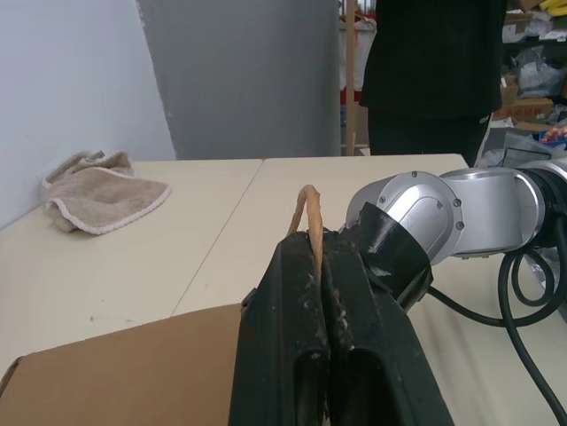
> How far does the spot at pixel (x=412, y=237) lie from the point of view of this shot?
(A) 11 centimeters
(B) 34 centimeters
(C) 19 centimeters
(D) 60 centimeters
C
> which is deeper the spot at pixel (x=445, y=325) or the spot at pixel (x=439, y=220)
(A) the spot at pixel (x=445, y=325)
(B) the spot at pixel (x=439, y=220)
A
> The spot at pixel (x=154, y=225) and the spot at pixel (x=260, y=292): distance?
(A) 78 centimeters
(B) 111 centimeters
(C) 54 centimeters
(D) 159 centimeters
C
> The spot at pixel (x=154, y=225) is how far from the camera?
(A) 28 centimeters
(B) 14 centimeters
(C) 118 centimeters
(D) 58 centimeters
D
> In terms of distance to the camera, which is greater: the spot at pixel (x=457, y=235) or the spot at pixel (x=260, y=292)?
(A) the spot at pixel (x=260, y=292)
(B) the spot at pixel (x=457, y=235)
B
> The spot at pixel (x=500, y=299) is how far from the camera?
(A) 25 centimeters
(B) 12 centimeters
(C) 6 centimeters
(D) 3 centimeters
A
> What's the length of the vector from the spot at pixel (x=412, y=237) to the spot at pixel (x=445, y=325)?
(A) 10 centimeters
(B) 19 centimeters
B
